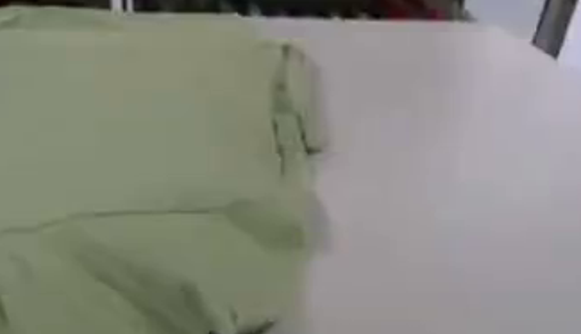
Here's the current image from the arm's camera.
Question: The spot at (451, 324) vs the spot at (535, 9): is the first one farther from the camera? Return a boolean.
Answer: False

Question: Kindly provide the distance between the spot at (394, 167) and the spot at (451, 324). In cm, please. No need to be exact. Write numbers in words.
Answer: Fifteen centimetres.

Question: Is it the spot at (394, 167) or the spot at (129, 209) that's farther from the camera?
Answer: The spot at (394, 167).

Question: What distance is the spot at (499, 225) from the camera at (cm)? No need to be exact. Write numbers in words.
Answer: Thirty-six centimetres.

Question: Between the spot at (476, 141) and the spot at (143, 18), which is further from where the shot was taken?
Answer: The spot at (143, 18).

Question: What's the straight distance from the spot at (129, 209) over to the spot at (499, 225) (cm)? No need to be exact. Write numbers in words.
Answer: Twenty-one centimetres.

